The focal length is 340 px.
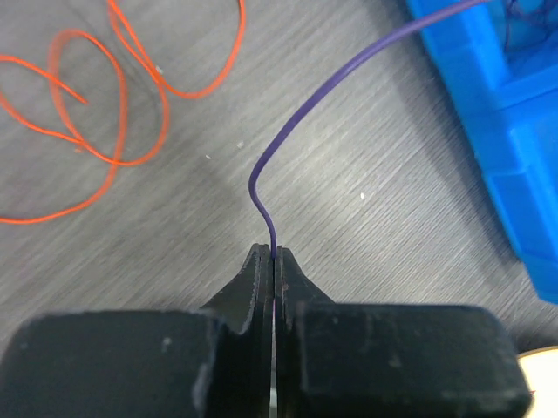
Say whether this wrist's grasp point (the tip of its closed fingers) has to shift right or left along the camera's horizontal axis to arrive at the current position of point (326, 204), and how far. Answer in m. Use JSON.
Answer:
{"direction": "right", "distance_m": 0.035}

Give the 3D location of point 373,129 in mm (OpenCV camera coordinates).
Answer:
(65, -56, 236)

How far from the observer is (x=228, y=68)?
209 millimetres

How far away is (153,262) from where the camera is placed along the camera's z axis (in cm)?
21.1

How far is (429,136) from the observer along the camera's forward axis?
0.25 m

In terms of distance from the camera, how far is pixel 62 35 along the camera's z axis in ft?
0.61

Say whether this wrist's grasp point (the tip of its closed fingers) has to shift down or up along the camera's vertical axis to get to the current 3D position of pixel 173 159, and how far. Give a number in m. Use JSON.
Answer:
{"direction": "up", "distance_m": 0.049}

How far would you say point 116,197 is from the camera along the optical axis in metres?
0.20

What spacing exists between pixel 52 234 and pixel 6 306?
4.8 cm

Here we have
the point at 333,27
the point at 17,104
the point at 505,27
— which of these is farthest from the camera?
the point at 505,27

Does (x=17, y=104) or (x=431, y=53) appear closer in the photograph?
(x=17, y=104)

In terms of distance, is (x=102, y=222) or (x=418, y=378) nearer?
(x=418, y=378)

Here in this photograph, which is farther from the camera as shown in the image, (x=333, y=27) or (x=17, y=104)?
(x=333, y=27)

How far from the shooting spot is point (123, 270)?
207 mm

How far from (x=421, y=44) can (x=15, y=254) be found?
291mm

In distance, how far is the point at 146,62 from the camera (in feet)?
0.65

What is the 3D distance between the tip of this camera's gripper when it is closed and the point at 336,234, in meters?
0.10

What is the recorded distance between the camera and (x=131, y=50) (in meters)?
0.20

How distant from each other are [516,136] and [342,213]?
113 millimetres

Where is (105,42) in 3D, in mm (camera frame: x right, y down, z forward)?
(-99, -96, 192)

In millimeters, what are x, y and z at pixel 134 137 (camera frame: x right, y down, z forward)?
(-86, -43, 201)

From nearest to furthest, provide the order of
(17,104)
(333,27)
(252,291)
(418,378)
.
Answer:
(418,378)
(252,291)
(17,104)
(333,27)

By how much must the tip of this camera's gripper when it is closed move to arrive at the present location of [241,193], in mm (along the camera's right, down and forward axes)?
(-21, -29, 70)

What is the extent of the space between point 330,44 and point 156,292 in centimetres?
19.4

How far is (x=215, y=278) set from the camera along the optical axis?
221mm

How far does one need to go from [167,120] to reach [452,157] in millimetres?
202

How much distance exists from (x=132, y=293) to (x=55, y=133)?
103 millimetres
